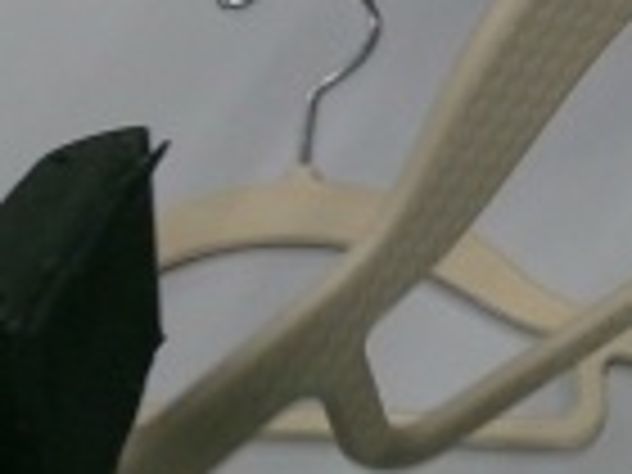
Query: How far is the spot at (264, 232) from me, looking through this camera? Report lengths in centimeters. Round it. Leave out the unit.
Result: 26
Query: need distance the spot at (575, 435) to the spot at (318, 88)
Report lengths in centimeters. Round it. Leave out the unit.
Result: 12
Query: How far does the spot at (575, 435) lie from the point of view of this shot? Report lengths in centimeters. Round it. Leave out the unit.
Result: 23
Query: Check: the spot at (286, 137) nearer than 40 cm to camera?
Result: Yes
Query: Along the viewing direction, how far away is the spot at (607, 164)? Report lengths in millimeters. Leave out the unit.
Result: 266
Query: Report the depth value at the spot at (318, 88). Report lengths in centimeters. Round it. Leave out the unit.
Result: 29
